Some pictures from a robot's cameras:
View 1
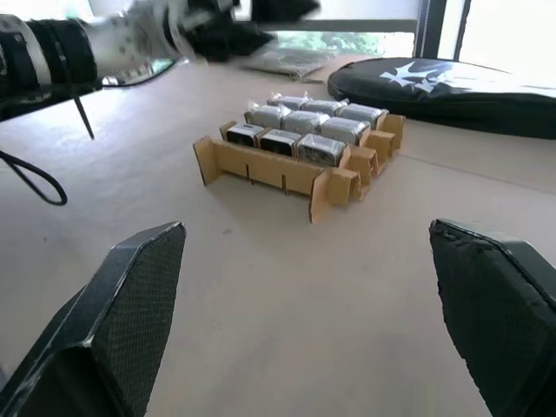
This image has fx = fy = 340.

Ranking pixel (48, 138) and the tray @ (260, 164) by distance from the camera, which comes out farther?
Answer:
Pixel (48, 138).
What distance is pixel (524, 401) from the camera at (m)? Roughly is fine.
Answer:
0.06 m.
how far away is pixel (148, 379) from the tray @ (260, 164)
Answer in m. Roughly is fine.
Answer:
0.29 m.
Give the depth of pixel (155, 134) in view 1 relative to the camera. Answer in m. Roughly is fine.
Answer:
0.50 m.
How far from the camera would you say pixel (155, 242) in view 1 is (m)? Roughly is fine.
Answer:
0.08 m.
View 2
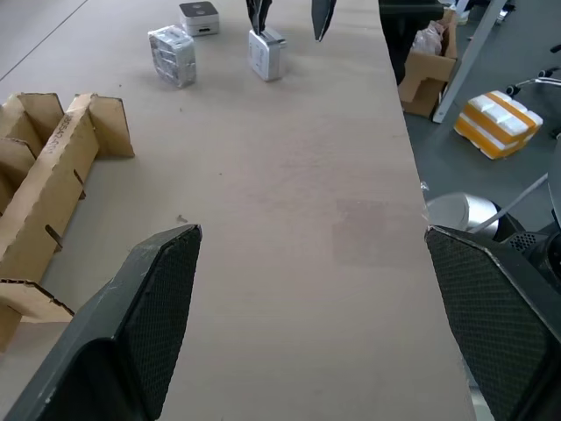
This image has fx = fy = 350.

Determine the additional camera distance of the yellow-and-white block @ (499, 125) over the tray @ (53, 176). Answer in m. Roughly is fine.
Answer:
1.18 m.
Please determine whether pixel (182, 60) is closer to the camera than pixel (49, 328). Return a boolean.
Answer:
False
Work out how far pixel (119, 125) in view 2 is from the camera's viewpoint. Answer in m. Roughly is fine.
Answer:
0.25 m.
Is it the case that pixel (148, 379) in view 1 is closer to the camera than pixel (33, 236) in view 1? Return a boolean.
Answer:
True
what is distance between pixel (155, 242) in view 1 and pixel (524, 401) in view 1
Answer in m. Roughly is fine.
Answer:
0.08 m.
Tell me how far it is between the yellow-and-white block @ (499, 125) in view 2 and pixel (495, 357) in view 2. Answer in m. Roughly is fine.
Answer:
1.60 m.
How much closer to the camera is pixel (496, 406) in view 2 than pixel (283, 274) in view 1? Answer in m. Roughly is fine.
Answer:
0.19 m.
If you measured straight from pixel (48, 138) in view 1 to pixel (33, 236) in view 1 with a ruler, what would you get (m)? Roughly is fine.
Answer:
0.28 m.
